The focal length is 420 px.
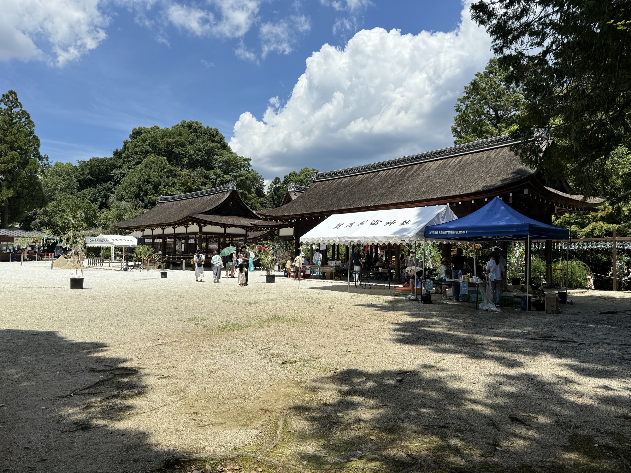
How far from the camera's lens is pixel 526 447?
3186mm

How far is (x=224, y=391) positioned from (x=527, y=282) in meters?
8.56

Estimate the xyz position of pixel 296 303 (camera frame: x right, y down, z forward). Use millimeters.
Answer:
(-545, 1876, 11742)

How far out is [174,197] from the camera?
37.5 meters

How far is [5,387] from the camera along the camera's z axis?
4523 mm

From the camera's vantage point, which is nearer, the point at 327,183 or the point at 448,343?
the point at 448,343

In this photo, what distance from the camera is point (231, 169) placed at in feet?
167

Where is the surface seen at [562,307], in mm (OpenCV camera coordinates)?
(6640, 1911, 11219)

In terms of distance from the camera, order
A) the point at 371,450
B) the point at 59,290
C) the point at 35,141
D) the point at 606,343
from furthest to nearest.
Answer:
the point at 35,141, the point at 59,290, the point at 606,343, the point at 371,450

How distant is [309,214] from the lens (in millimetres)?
22969

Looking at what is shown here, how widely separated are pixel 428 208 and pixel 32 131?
163ft

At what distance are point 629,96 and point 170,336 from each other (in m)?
10.7

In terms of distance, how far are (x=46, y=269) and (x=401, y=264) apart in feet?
73.3

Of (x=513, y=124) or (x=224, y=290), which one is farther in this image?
(x=513, y=124)

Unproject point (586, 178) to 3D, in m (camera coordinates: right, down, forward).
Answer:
(6.69, -1.42, 10.30)

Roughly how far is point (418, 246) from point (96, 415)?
53.0 feet

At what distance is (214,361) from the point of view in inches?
221

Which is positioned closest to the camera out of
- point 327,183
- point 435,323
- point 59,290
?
point 435,323

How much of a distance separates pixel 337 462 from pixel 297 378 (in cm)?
198

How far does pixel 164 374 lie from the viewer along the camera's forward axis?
5051 mm

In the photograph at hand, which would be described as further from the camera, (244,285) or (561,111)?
(244,285)

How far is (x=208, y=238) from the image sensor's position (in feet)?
108

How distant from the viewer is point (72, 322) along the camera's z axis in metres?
8.52
